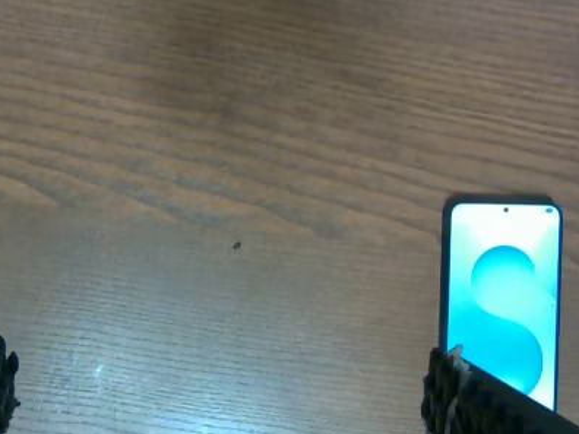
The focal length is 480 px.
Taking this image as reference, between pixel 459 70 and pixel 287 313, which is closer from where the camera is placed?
pixel 287 313

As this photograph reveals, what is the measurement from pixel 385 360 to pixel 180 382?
0.431ft

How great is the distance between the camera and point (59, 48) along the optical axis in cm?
27.3

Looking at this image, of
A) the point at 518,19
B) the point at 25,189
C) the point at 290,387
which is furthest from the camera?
the point at 518,19

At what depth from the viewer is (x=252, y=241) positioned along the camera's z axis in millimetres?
298

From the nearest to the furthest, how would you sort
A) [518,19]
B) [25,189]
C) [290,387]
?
[25,189]
[290,387]
[518,19]

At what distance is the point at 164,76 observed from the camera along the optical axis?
286mm

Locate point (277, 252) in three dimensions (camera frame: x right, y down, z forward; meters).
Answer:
(-0.009, 0.022, 0.301)

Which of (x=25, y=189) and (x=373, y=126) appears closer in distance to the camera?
(x=25, y=189)

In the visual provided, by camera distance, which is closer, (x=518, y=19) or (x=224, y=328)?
(x=224, y=328)

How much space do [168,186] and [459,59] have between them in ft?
0.671

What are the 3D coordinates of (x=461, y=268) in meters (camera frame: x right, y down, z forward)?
(0.107, 0.032, 0.318)

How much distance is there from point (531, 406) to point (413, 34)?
0.282 meters

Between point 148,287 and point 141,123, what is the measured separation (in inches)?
3.99

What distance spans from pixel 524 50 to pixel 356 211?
0.506ft

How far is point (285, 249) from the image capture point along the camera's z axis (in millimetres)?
302

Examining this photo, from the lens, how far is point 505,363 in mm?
323

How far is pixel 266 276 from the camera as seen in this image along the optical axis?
0.985 feet

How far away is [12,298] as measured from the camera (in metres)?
0.269

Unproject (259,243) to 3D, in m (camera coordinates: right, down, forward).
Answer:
(-0.020, 0.017, 0.299)

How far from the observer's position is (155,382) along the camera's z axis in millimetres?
287

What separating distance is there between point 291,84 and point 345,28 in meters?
0.050

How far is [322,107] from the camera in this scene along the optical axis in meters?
0.306
